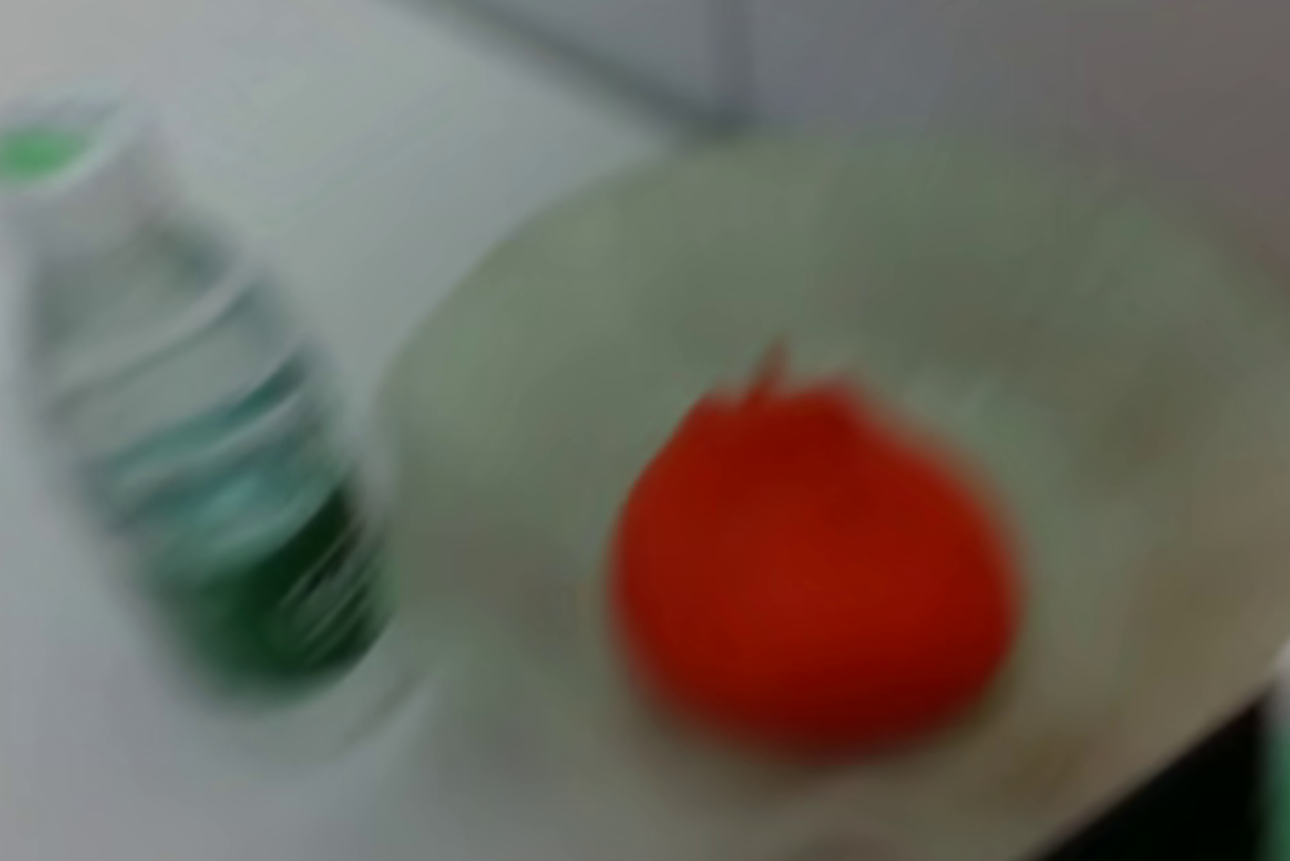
<question>Is the bottle positioned on the right or on the left of the plate at (482,345), as seen in the image?</question>
<answer>Left</answer>
<question>left or right: which way does the orange at (810,567) go to reach the bottle?</question>
<answer>Left</answer>
<question>The orange at (810,567) is the goal: which vertical direction on screen gets the plate at (482,345) there?</question>
<answer>Down</answer>
<question>Quick check: is the orange at (810,567) less than 0.064 m wide? Write 1 for yes and 0 for no.</question>
<answer>0</answer>
